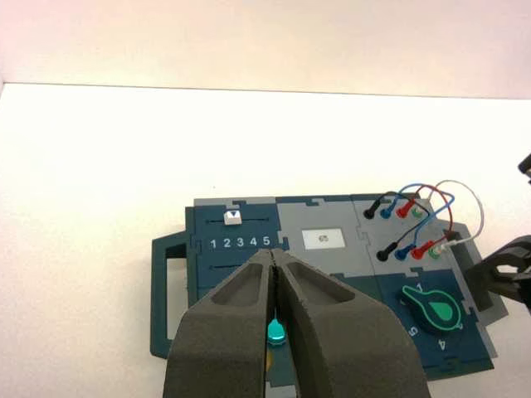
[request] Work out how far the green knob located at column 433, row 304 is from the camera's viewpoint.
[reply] From the viewpoint of this photo, the green knob located at column 433, row 304 is 37.3 centimeters away.
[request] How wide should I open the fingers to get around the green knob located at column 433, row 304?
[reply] The width across the green knob located at column 433, row 304 works out to 5.1 centimeters.
